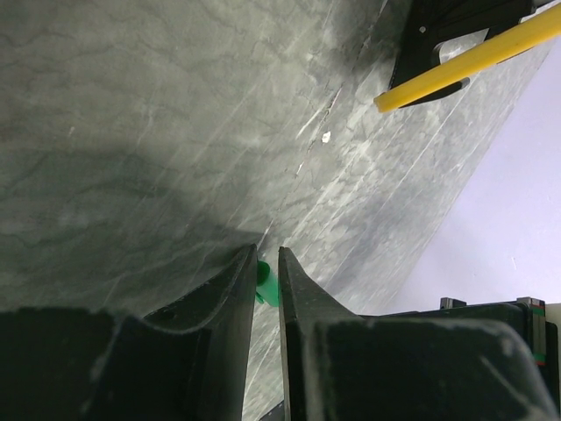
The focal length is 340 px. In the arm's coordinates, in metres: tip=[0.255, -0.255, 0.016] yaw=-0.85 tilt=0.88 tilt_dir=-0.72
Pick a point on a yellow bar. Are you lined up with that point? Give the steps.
Yellow bar: pixel (540, 28)
Going straight down, the gripper lands at: (254, 245)
Error right in the image ≈ 0.031 m
Error up in the image ≈ 0.094 m
Image right, in the arm's axes = (cos(yaw), sin(yaw)) = (cos(-0.85), sin(-0.85)) = (0.660, -0.751)
Image up, in the arm's axes = (-sin(yaw), cos(yaw)) = (0.751, 0.660)
Move = error right · image right + error up · image up = 0.031 · (0.660, -0.751) + 0.094 · (0.751, 0.660) = (0.091, 0.039) m
Goal = tip + move = (0.255, -0.255) + (0.091, 0.039) = (0.346, -0.216) m
Distance to move = √(0.091² + 0.039²) = 0.099 m
Lined up (within 0.02 m)? 0.099 ≥ 0.02, so no
